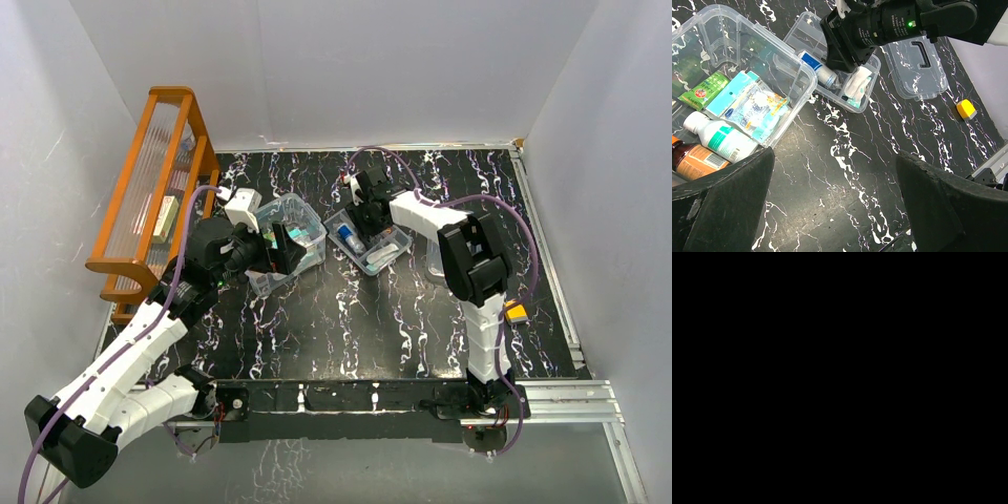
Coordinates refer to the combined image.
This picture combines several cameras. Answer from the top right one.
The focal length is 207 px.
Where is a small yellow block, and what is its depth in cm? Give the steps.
Location: (966, 109)
Endpoints: (961, 100), (971, 118)
Size in the image = sqrt((971 - 961)^2 + (118 - 100)^2) = 21 px
Physical size ≈ 5.6 cm
Depth = focal length * physical size / size in the image = 207 * 5.6 / 21 = 55.2 cm
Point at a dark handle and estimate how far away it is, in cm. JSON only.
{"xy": [925, 56], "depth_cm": 58.2}
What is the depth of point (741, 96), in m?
0.317
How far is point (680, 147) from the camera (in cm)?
27.0
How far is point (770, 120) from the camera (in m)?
0.320
